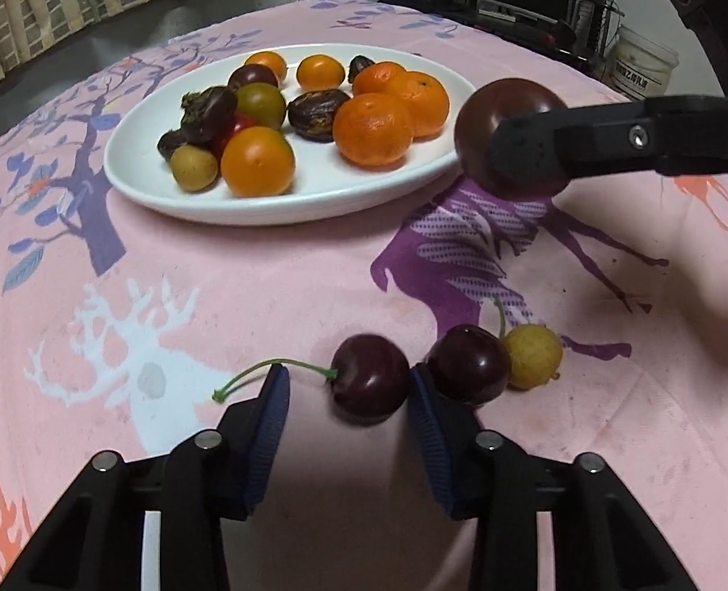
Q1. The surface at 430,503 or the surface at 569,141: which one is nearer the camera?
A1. surface at 569,141

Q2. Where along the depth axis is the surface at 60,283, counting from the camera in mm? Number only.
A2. 147

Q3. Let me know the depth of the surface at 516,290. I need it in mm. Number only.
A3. 153

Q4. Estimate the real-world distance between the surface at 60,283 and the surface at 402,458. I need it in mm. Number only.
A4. 198

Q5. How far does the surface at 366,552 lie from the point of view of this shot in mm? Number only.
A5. 91

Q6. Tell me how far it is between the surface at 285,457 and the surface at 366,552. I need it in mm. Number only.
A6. 43

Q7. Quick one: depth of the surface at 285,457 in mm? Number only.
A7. 110

